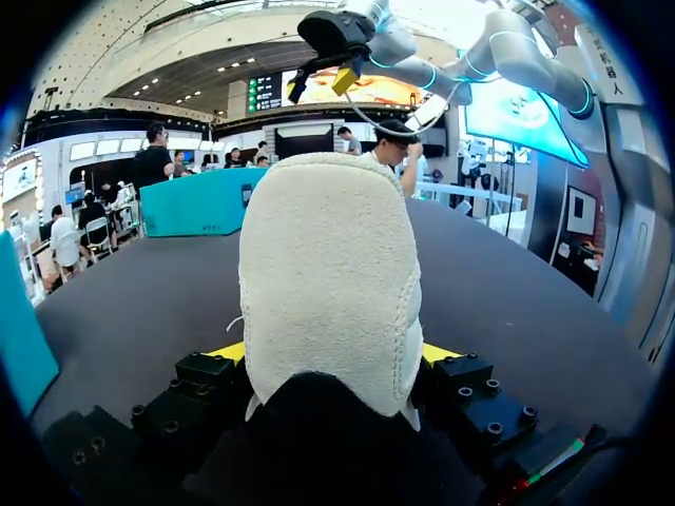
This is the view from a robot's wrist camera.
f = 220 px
farther target (pixel (x=481, y=328), pixel (x=190, y=293)):
pixel (x=190, y=293)
farther one between pixel (x=217, y=130) and pixel (x=229, y=203):
pixel (x=217, y=130)
farther from camera (pixel (x=495, y=273) vs pixel (x=177, y=131)):
pixel (x=177, y=131)
sensor-to-pixel (x=274, y=118) distance (centimetres):
568.1
